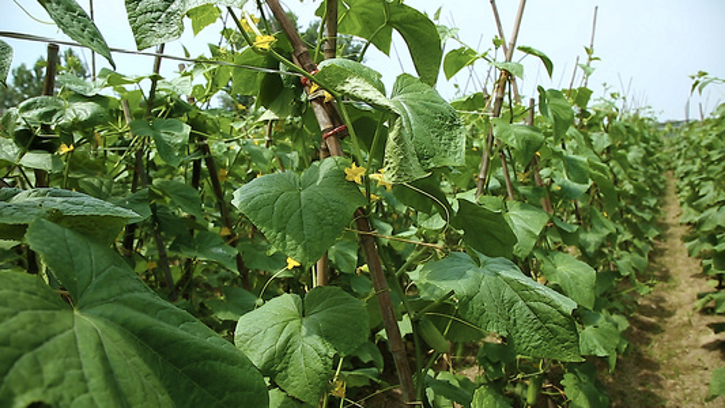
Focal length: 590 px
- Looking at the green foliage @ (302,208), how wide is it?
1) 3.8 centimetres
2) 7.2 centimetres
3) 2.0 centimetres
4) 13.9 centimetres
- 4) 13.9 centimetres
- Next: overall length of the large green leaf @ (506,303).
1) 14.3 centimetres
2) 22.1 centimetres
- 2) 22.1 centimetres
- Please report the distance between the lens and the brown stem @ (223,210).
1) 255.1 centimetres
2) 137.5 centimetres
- 2) 137.5 centimetres
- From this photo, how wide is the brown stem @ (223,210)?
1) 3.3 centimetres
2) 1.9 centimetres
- 2) 1.9 centimetres
